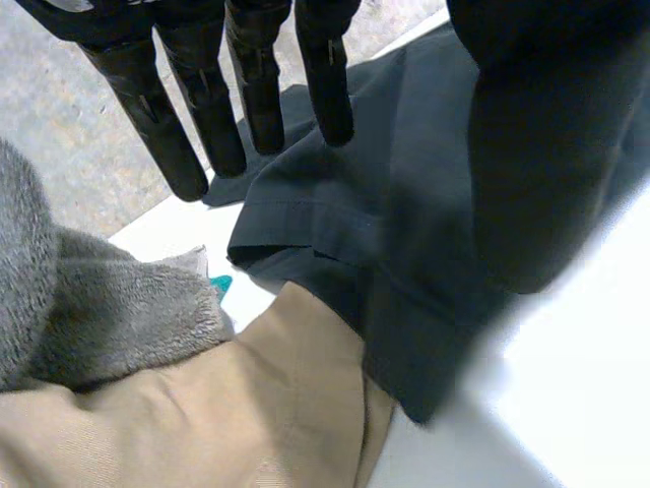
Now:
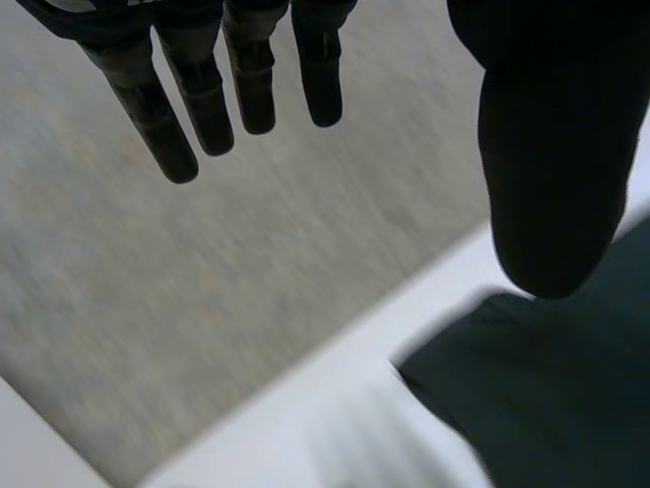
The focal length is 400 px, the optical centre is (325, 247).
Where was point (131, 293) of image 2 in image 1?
out of view
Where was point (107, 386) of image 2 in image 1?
out of view
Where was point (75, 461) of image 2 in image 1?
out of view
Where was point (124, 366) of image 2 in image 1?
out of view
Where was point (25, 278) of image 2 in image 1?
out of view
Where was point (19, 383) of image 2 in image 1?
out of view
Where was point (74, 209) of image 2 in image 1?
out of view
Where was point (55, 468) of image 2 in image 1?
out of view
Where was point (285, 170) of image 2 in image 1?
out of view
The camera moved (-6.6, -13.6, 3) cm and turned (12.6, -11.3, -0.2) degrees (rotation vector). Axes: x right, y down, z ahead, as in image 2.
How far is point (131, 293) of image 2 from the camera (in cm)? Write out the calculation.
Same point in image 1: out of view, so can't triangulate
Estimated depth ≈ 57.3 cm
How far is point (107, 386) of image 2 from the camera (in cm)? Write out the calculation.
Same point in image 1: out of view, so can't triangulate
Estimated depth ≈ 57.9 cm
